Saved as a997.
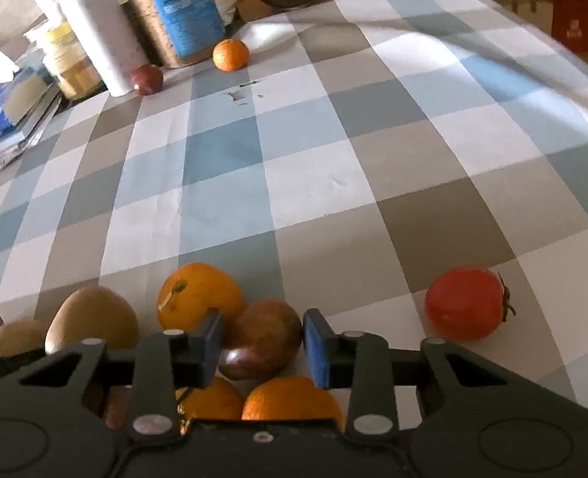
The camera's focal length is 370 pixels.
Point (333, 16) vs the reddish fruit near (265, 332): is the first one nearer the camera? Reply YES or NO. NO
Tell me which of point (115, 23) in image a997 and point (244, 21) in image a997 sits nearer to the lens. Point (115, 23) in image a997
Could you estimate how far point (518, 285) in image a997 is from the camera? Around 166 millimetres
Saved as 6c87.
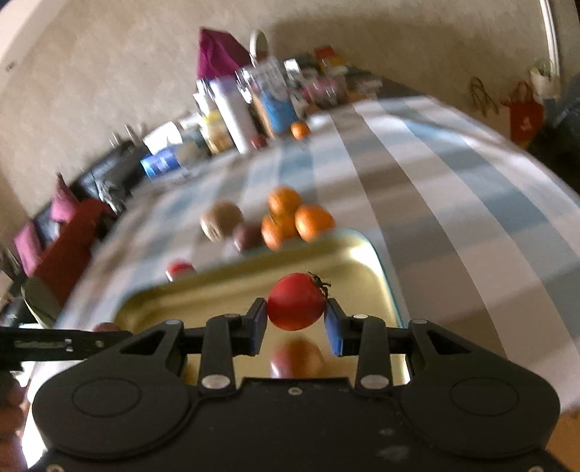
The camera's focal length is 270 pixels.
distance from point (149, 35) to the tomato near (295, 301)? Around 1980 millimetres
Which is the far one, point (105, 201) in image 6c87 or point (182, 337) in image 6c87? Point (105, 201) in image 6c87
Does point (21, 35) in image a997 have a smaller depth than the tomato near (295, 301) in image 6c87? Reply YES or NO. NO
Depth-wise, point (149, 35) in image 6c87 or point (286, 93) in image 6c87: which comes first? Point (286, 93) in image 6c87
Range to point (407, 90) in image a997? Around 277 millimetres
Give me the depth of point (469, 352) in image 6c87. Around 60 millimetres
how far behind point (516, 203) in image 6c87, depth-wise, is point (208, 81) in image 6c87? Around 436 millimetres
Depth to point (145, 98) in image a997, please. Around 377 millimetres
